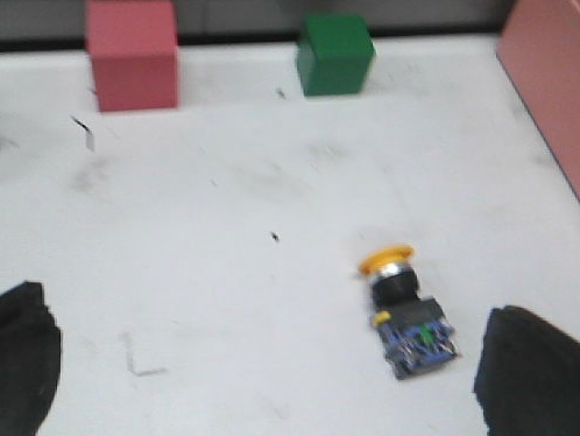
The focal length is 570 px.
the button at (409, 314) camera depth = 34 centimetres
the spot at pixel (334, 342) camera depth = 36 centimetres
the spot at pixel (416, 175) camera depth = 43 centimetres
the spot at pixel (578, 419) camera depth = 8 centimetres
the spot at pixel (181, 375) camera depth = 33 centimetres
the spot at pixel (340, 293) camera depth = 37 centimetres
